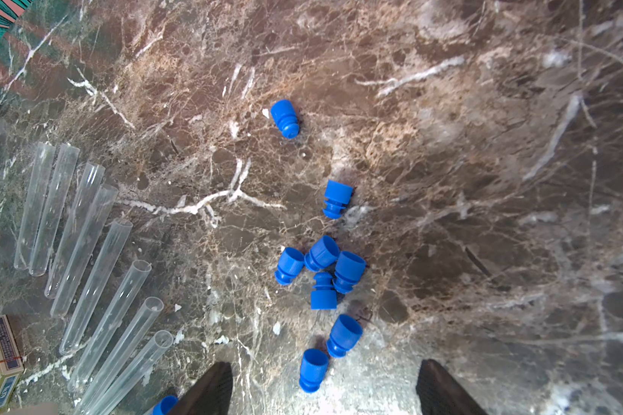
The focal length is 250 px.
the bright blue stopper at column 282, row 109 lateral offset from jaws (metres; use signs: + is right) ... -0.027
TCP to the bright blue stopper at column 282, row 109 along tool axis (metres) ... 0.120
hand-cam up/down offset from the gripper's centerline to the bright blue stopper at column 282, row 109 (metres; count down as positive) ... -0.078
